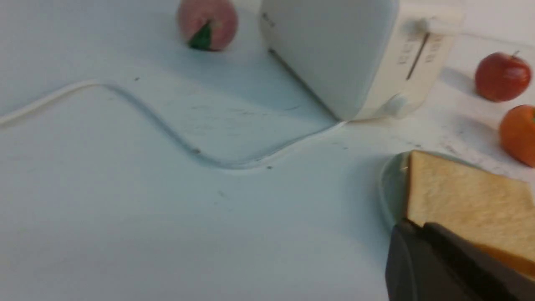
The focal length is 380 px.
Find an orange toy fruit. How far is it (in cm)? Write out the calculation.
Position in the image: (517, 126)
Edges: (517, 106), (517, 159)
Span in the image = 159 - 106 = 53 px
Actual span ≈ 6.6 cm
Depth = focal length * actual span / span in the image = 380 * 6.6 / 53 = 47.3 cm
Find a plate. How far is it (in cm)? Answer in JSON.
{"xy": [393, 176], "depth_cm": 37.5}
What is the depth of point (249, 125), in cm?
40.2
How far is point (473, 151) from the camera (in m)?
0.499
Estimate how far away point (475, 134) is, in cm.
53.9
